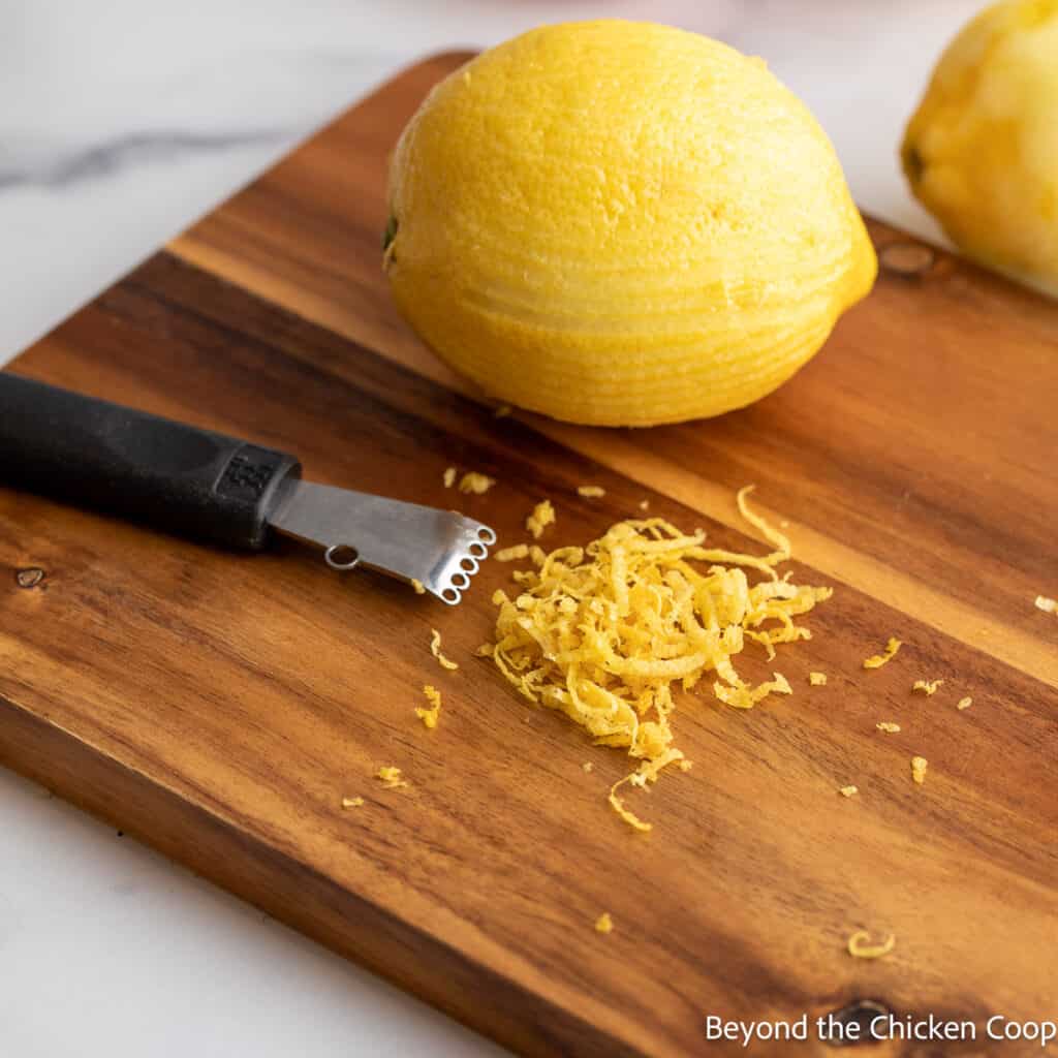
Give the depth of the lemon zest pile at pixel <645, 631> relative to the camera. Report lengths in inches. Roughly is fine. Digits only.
14

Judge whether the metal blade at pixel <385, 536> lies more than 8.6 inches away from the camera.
yep

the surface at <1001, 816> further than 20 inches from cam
nope

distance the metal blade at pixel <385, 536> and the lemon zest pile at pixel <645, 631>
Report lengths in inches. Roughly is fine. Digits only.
2

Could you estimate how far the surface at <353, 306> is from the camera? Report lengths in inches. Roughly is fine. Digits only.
16

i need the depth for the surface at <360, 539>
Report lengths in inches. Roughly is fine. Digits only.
14

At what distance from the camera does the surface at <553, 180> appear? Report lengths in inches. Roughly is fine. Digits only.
14

